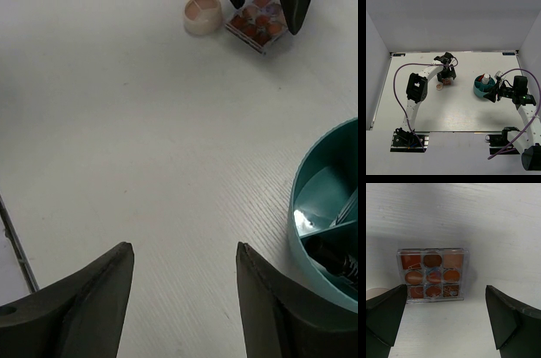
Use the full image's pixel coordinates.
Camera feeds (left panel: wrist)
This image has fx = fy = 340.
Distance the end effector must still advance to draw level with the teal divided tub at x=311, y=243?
Something like 5.4 centimeters.
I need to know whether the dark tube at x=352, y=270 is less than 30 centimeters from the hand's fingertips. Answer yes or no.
Yes.
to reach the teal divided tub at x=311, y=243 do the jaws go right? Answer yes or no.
Yes.
